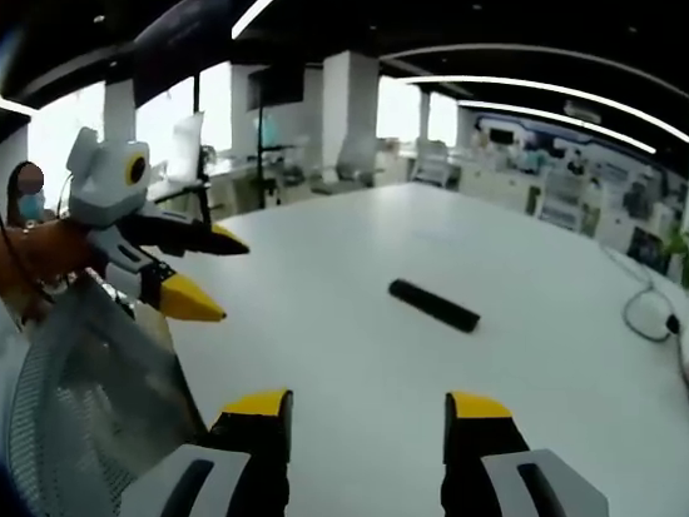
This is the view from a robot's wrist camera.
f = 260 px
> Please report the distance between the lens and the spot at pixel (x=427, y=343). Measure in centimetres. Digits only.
31.0
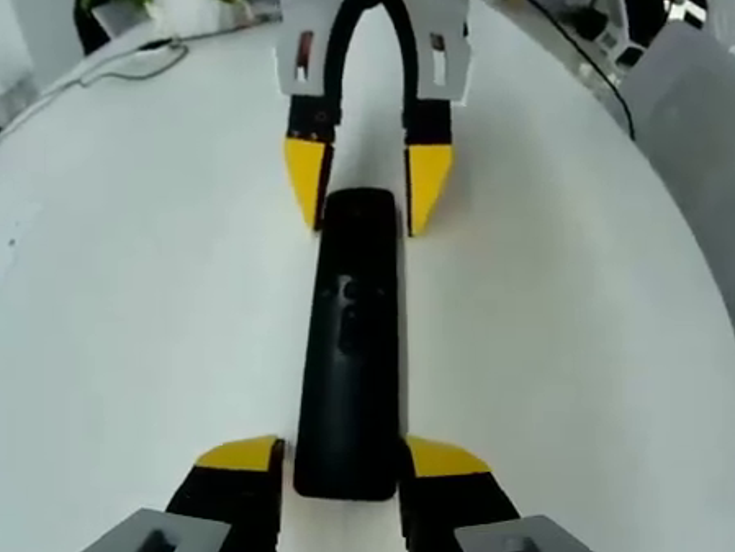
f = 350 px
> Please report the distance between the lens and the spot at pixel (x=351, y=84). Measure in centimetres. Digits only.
29.6
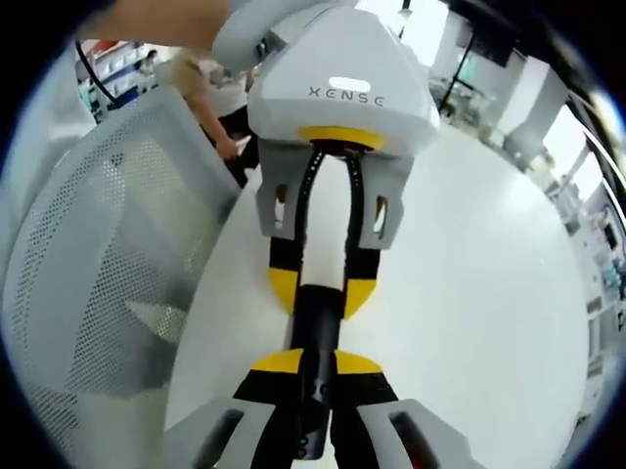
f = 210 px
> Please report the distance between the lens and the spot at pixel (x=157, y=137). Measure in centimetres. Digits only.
13.2
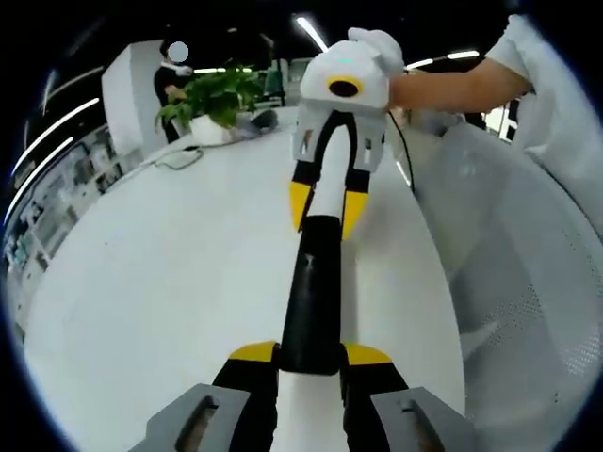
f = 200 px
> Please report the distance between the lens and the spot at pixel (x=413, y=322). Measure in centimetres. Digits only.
15.5
